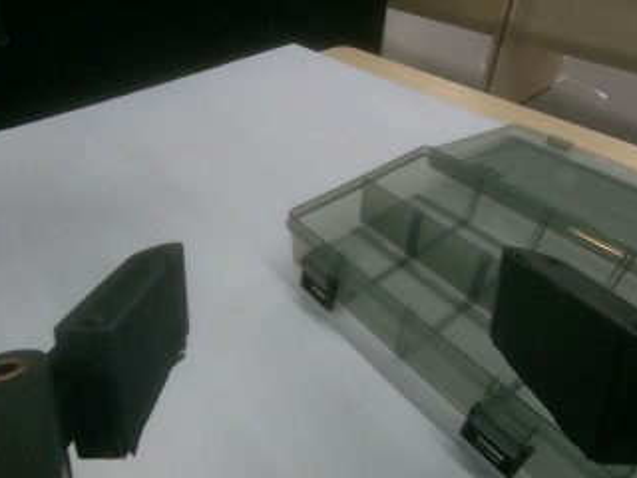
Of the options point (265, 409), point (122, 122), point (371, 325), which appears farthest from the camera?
point (122, 122)

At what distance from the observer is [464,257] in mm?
250

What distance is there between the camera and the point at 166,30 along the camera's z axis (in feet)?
1.967

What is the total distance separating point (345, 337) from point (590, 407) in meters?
0.180

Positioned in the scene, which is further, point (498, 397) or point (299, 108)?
point (299, 108)

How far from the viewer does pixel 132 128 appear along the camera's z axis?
1.402 feet

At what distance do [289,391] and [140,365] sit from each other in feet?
0.554

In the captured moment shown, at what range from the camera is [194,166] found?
375 mm

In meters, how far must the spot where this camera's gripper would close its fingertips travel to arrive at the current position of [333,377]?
0.131

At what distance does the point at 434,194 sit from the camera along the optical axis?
0.337 m

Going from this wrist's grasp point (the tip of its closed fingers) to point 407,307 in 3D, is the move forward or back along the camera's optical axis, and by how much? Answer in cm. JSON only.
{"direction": "forward", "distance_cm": 9.5}

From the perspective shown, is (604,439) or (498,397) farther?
(498,397)

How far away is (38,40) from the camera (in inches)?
19.68

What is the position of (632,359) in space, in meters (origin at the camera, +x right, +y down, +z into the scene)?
(0.044, 0.017, 0.062)

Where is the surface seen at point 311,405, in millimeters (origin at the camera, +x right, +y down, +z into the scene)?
(-4, 82, 214)

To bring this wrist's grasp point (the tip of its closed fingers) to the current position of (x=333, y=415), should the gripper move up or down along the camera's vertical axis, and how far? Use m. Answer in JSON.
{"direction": "down", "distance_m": 0.079}

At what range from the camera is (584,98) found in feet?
6.209

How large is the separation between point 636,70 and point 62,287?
1.595m

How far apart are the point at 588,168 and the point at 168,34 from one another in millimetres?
548

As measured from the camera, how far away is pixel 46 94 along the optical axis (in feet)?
1.733

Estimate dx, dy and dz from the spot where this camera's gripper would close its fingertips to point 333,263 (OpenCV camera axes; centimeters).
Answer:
(0.4, 0.7, 12.5)

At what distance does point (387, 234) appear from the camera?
0.298 metres

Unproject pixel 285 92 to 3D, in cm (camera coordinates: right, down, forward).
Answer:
(-3.8, -16.6, 48.9)

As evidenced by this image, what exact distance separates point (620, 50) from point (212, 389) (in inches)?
61.56

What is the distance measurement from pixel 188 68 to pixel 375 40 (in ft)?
1.762

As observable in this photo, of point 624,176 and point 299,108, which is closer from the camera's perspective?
point 624,176

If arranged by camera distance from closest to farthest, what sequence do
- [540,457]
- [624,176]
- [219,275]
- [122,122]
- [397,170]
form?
[540,457]
[219,275]
[397,170]
[624,176]
[122,122]
